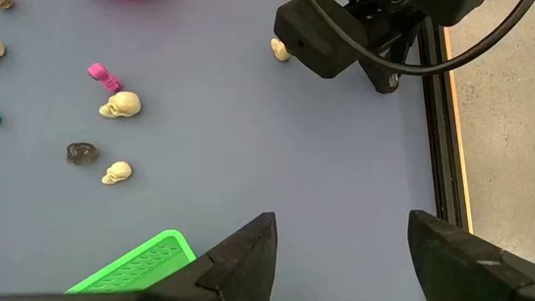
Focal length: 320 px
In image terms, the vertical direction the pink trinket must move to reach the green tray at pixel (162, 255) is down.
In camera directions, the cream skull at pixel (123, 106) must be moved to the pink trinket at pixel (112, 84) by 1.3 centimetres to the left, 2.1 centimetres up and 0.5 centimetres forward.
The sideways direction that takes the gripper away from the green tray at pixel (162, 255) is right.
